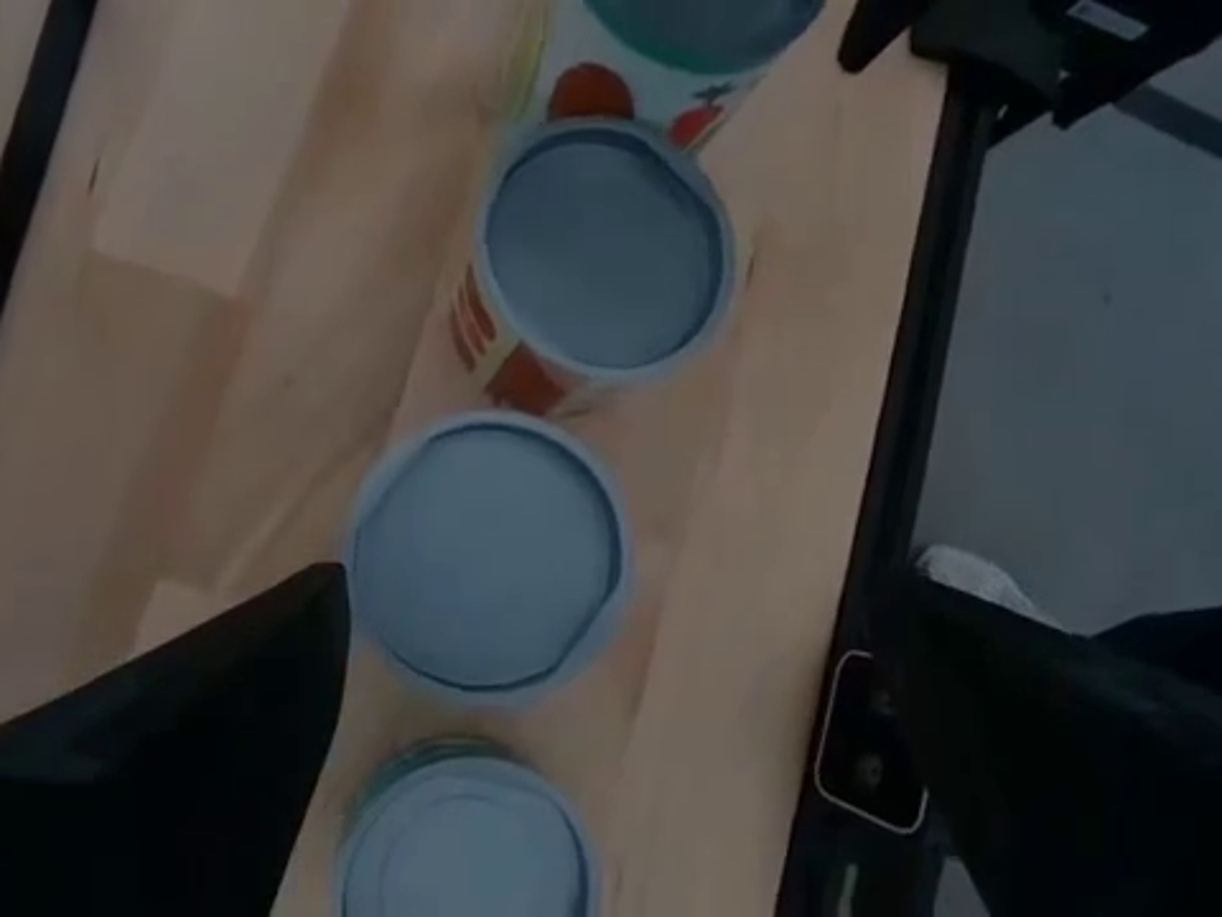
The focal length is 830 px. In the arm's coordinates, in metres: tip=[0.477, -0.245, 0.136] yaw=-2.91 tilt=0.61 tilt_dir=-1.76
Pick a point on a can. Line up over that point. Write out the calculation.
Can: at (487, 554)
Where the gripper would land: (497, 621)
Offset right in the picture: about -0.003 m
Offset up in the picture: about 0.015 m
Picture right, in the arm's axes = (cos(yaw), sin(yaw)) = (cos(-2.91), sin(-2.91)) = (-0.973, -0.230)
Picture up, in the arm's axes = (-sin(yaw), cos(yaw)) = (0.230, -0.973)
Move = offset right * picture right + offset up * picture up = -0.003 * (-0.973, -0.230) + 0.015 * (0.230, -0.973) = (0.006, -0.014) m
New position = tip + move = (0.477, -0.245) + (0.006, -0.014) = (0.483, -0.259) m
Distance to move = sqrt(0.006^2 + (-0.014)^2) = 0.015 m
Lined up already (within 0.02 m)? 0.015 < 0.02, so yes
